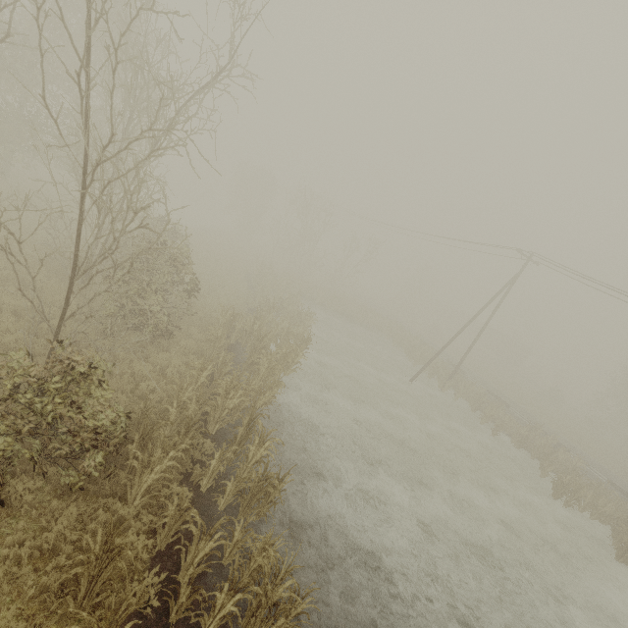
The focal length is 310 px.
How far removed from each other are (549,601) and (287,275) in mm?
27860

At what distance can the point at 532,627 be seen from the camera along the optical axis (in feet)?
30.0

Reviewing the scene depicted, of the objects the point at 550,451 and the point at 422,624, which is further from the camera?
the point at 550,451

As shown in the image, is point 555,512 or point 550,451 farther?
point 550,451

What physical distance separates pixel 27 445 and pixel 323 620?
7308 mm

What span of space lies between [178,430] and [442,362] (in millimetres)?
25541

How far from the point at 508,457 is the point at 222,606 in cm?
2089

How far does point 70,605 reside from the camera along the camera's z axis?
182 inches

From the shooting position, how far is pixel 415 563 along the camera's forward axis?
30.0 ft

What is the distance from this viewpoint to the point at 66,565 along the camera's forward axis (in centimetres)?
540

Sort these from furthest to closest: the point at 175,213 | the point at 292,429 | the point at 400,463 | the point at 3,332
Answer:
the point at 175,213 > the point at 400,463 > the point at 292,429 > the point at 3,332

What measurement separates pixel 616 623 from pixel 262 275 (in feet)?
86.5

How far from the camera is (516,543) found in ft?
41.0

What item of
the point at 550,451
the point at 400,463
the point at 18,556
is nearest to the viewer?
the point at 18,556

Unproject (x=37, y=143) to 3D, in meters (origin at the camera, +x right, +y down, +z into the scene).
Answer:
(-15.12, -9.32, 17.19)

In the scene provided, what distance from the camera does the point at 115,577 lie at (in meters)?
5.57

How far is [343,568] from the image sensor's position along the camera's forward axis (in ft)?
25.9

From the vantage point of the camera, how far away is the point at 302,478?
998 cm

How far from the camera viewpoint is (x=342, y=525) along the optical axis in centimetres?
909

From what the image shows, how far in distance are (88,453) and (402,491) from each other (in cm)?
1053

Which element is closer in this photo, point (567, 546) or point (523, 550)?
point (523, 550)

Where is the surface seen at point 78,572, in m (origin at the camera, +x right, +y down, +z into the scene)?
(-3.62, 3.96, 4.81)
